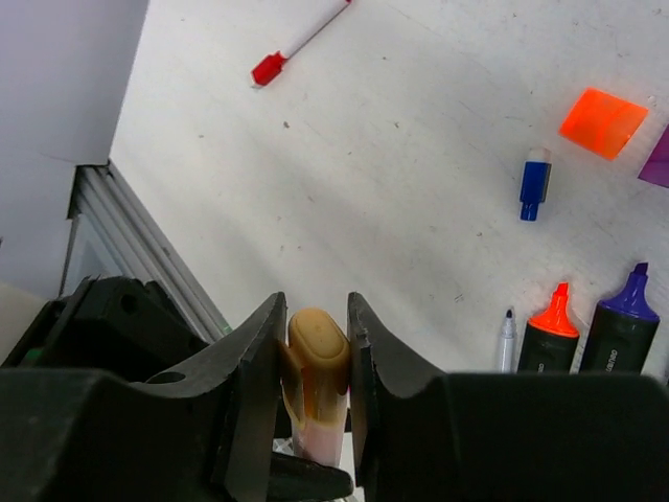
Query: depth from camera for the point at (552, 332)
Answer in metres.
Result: The depth is 0.228 m.
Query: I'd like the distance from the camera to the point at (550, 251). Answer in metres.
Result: Around 0.238 m.
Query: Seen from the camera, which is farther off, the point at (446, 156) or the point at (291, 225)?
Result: Farther: the point at (291, 225)
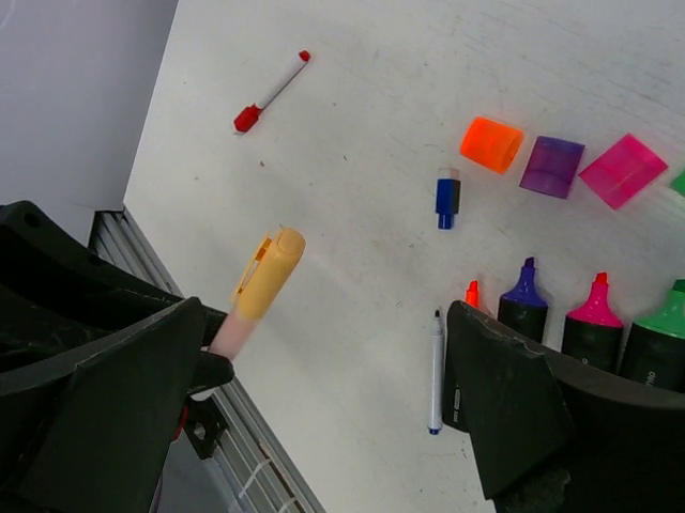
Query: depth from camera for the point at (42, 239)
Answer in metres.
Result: The depth is 0.190 m.
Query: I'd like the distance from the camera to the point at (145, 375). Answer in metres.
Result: Around 0.104 m.
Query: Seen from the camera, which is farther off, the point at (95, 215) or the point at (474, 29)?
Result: Farther: the point at (95, 215)
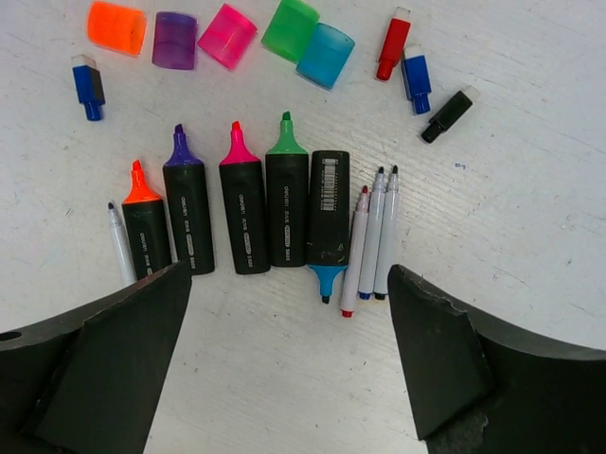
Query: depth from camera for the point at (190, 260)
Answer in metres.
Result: The depth is 0.247 m.
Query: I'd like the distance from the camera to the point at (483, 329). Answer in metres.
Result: Around 0.084 m.
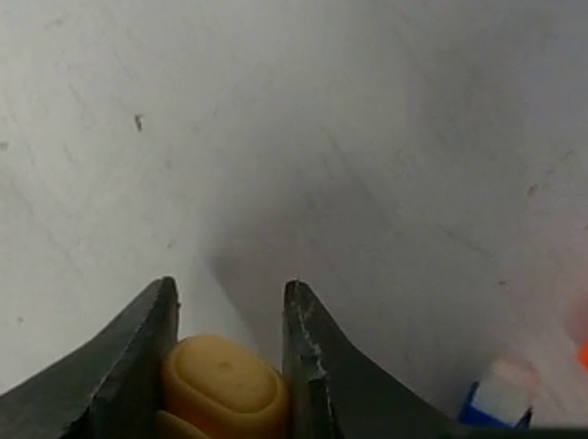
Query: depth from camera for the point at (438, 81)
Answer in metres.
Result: The depth is 0.138 m.
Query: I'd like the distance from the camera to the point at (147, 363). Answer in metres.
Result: Around 0.106 m.
